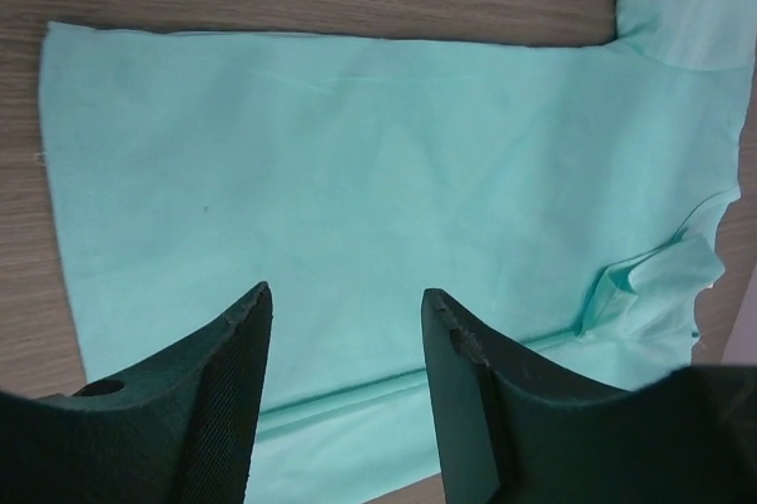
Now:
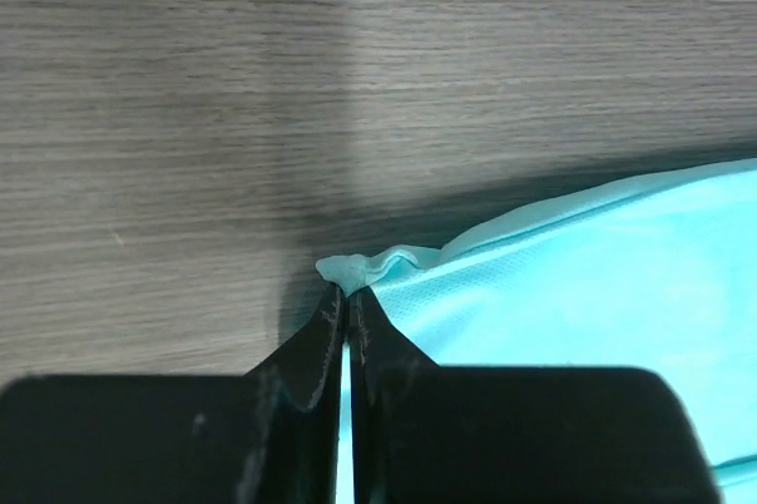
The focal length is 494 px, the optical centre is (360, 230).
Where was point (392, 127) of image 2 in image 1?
out of view
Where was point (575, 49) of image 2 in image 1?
out of view
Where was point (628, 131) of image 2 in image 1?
[312, 14]
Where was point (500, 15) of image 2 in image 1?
out of view
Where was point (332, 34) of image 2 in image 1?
out of view
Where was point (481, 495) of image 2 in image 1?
on the gripper
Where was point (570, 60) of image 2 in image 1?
out of view
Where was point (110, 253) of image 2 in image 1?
out of view
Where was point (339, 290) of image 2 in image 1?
on the gripper
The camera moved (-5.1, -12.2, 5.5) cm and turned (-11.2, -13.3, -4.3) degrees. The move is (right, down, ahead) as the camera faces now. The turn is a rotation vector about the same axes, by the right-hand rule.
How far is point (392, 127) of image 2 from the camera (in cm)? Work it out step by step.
Match in image 1: out of view, so can't triangulate
Estimated depth ≈ 14.5 cm
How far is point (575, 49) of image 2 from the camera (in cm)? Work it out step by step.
Match in image 1: out of view, so can't triangulate
Estimated depth ≈ 14.7 cm
